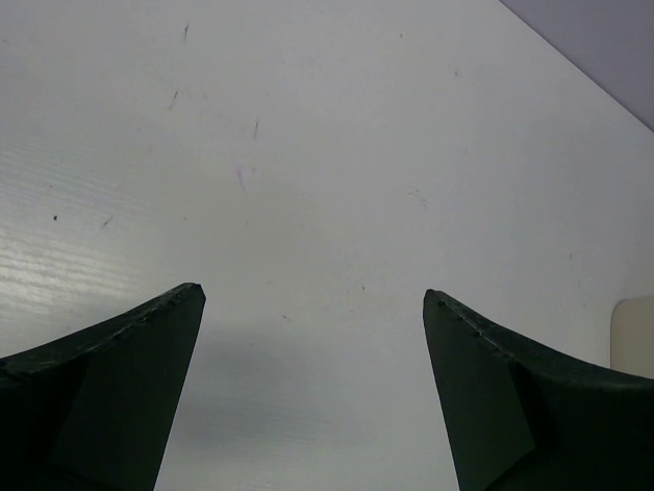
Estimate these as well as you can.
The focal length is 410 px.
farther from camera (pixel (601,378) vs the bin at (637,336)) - The bin at (637,336).
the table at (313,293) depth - 333 mm.
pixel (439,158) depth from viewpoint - 428 mm.
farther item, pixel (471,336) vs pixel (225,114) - Pixel (225,114).
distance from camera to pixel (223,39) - 323 mm.
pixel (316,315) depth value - 330 mm.
